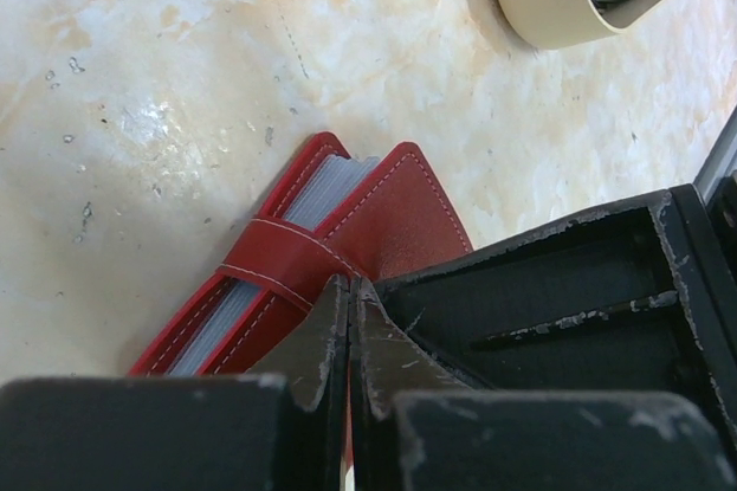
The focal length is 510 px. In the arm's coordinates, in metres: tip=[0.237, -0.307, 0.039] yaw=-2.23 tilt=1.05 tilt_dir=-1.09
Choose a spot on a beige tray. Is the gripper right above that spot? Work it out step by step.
Beige tray: pixel (555, 19)
Spot straight below the gripper: (294, 283)
Gap right in the picture ≈ 0.116 m
Gap up in the picture ≈ 0.114 m
Picture right, in the arm's axes = (cos(yaw), sin(yaw)) = (cos(-2.23), sin(-2.23)) = (-0.612, -0.790)
Picture up, in the arm's axes = (-sin(yaw), cos(yaw)) = (0.790, -0.612)
Move = gap right · picture right + gap up · picture up = 0.116 · (-0.612, -0.790) + 0.114 · (0.790, -0.612) = (0.019, -0.161) m
Goal = tip + move = (0.237, -0.307) + (0.019, -0.161) = (0.256, -0.468) m
Distance to move = √(0.019² + (-0.161)²) = 0.162 m
Lined up (within 0.02 m)? 0.162 ≥ 0.02, so no
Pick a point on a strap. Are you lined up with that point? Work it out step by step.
Strap: pixel (279, 258)
Spot straight below the gripper: (294, 283)
Gap right in the picture ≈ -0.020 m
Gap up in the picture ≈ 0.009 m
Picture right, in the arm's axes = (cos(yaw), sin(yaw)) = (cos(-2.23), sin(-2.23)) = (-0.612, -0.790)
Picture up, in the arm's axes = (-sin(yaw), cos(yaw)) = (0.790, -0.612)
Move = gap right · picture right + gap up · picture up = -0.020 · (-0.612, -0.790) + 0.009 · (0.790, -0.612) = (0.019, 0.010) m
Goal = tip + move = (0.237, -0.307) + (0.019, 0.010) = (0.256, -0.297) m
Distance to move = √(0.019² + 0.010²) = 0.021 m
Lined up (within 0.02 m)? 0.021 ≥ 0.02, so no
